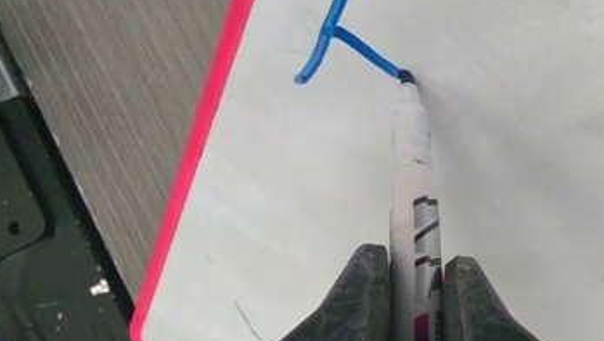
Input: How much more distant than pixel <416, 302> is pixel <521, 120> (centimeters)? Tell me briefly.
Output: From the viewpoint, pixel <521, 120> is farther than pixel <416, 302> by approximately 4.6 cm.
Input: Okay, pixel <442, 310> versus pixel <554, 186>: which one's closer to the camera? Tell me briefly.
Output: Of pixel <442, 310> and pixel <554, 186>, nearest the camera position is pixel <442, 310>.
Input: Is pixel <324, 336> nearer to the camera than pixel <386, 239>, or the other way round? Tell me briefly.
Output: Pixel <386, 239> and pixel <324, 336> differ in depth, and the closer of them is pixel <324, 336>.
